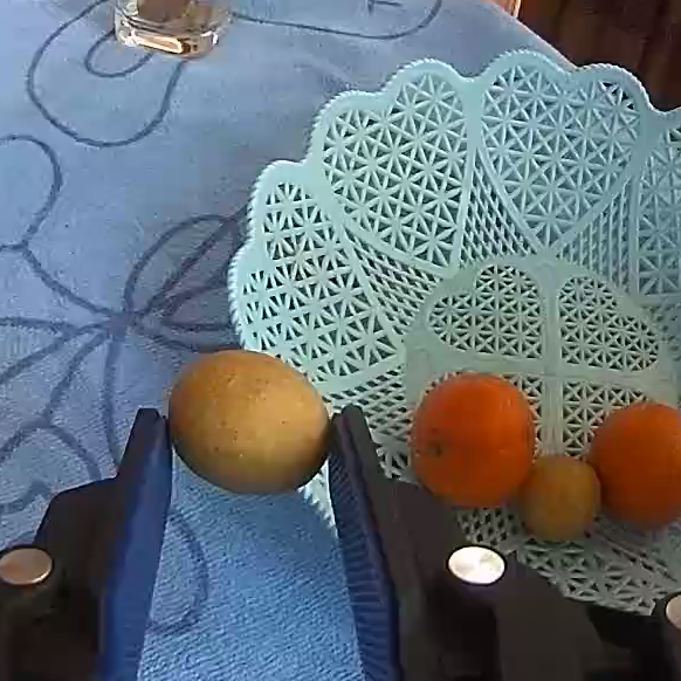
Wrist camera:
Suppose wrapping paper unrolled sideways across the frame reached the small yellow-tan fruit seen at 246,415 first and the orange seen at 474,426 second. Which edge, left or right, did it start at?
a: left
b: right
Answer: a
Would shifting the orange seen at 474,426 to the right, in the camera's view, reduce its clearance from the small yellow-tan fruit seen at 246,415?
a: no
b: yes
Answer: a
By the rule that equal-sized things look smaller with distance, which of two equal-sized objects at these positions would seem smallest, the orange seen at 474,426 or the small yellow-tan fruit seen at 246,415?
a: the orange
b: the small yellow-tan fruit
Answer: a
